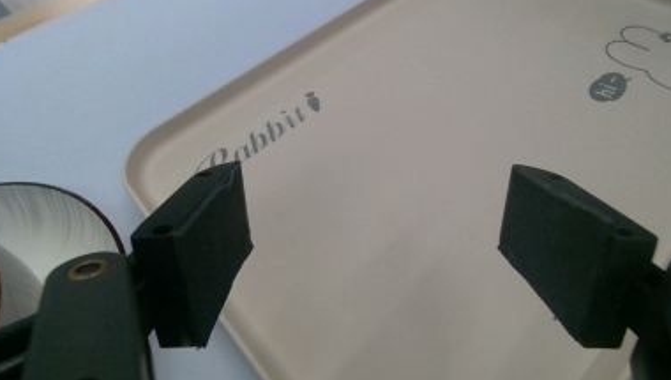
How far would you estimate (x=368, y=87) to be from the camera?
265 mm

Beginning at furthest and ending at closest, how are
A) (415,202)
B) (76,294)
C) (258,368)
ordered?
(415,202), (258,368), (76,294)

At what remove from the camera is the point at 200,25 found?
33.6 cm

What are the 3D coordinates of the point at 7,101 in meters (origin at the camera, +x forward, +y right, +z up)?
(0.303, -0.251, 0.068)

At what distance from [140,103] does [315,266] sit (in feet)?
0.63

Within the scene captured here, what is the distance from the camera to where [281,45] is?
0.31 m

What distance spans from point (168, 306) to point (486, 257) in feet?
0.51

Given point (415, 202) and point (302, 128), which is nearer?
point (415, 202)

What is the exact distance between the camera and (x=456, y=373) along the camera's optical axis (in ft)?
0.52

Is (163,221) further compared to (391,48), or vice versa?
(391,48)

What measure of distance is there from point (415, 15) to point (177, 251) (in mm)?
292

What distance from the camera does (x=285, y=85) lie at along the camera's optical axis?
274 millimetres

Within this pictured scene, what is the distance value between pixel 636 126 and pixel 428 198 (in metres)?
0.14

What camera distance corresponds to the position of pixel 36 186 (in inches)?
8.12

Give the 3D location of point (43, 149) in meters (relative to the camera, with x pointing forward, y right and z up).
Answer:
(0.269, -0.200, 0.028)

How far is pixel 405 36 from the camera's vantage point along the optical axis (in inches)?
11.51

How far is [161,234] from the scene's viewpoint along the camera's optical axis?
0.08 meters

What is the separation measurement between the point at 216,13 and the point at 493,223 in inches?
11.62

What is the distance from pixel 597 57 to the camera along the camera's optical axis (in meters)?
0.26

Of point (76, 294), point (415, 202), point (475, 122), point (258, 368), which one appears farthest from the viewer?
point (475, 122)

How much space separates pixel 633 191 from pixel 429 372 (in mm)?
147

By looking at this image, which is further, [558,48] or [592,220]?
[558,48]

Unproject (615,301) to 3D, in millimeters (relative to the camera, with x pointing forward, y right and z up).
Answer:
(75, 57, -23)
